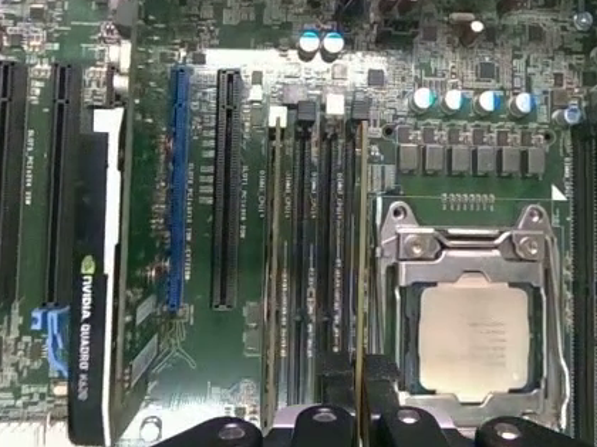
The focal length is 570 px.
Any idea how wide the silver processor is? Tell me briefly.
For the silver processor, the width is 4.4cm.
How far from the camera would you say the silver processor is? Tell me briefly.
The silver processor is at a depth of 21.5cm.
